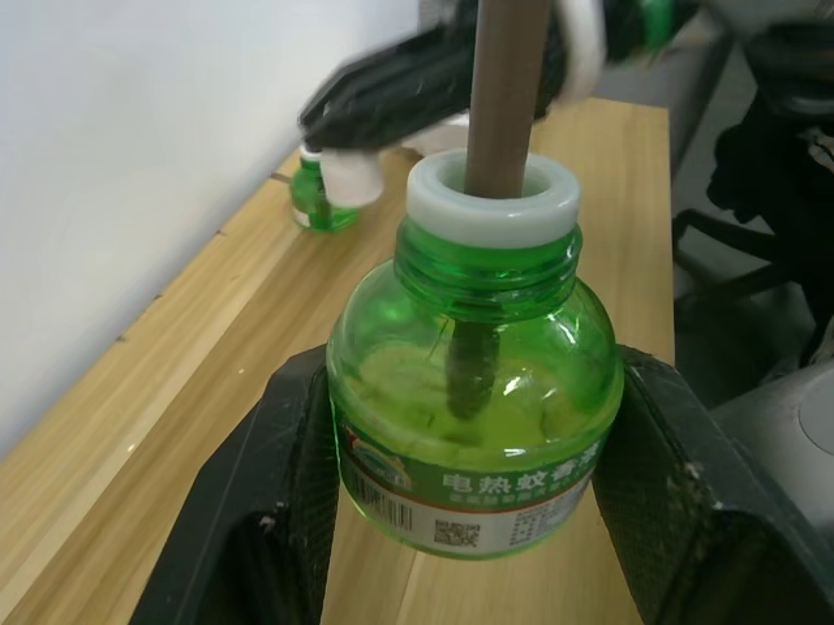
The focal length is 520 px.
Query: Plotting raw top-origin pixel (x, y) centers on a standard y-up chart, which point sits nearer the chart's bottom, the white cap at pixel [540, 218] or the green bottle at pixel [473, 487]?
A. the white cap
B. the green bottle
Result: A
Query: If the photo is cropped starting at the upper edge, would the green bottle at pixel [473, 487] be removed before the white cap at pixel [540, 218]?
A. yes
B. no
Result: B
